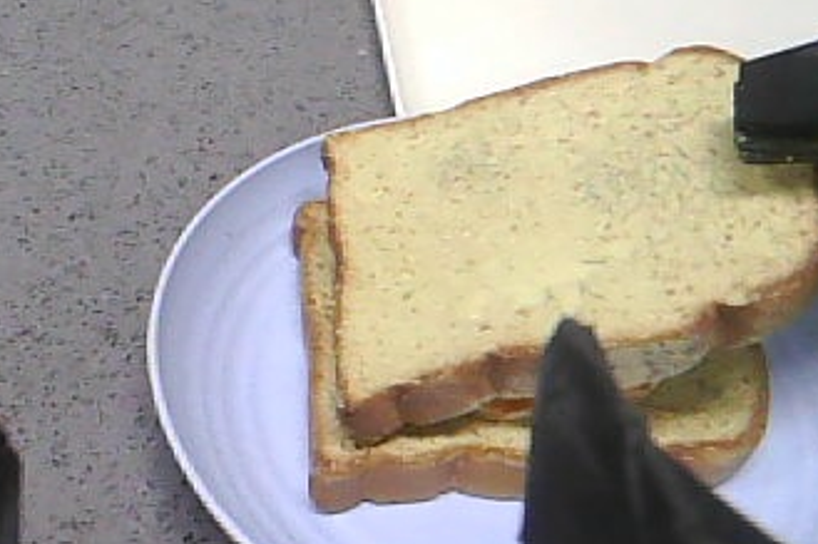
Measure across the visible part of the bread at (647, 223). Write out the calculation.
Physical size: about 13.6 cm
Edge pixels: (336, 290), (817, 188)
Size in pixels = sqrt((817 - 336)^2 + (290 - 188)^2) = 492 px
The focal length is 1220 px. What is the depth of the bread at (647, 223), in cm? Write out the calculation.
Depth = focal length * physical size / size in pixels = 1220 * 13.6 / 492 = 33.7 cm
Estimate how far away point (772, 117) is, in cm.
31.9
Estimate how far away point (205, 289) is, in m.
0.396
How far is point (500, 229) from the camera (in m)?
0.356
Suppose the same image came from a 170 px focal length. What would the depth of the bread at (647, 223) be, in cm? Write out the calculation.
Depth = focal length * physical size / size in pixels = 170 * 13.6 / 492 = 4.7 cm
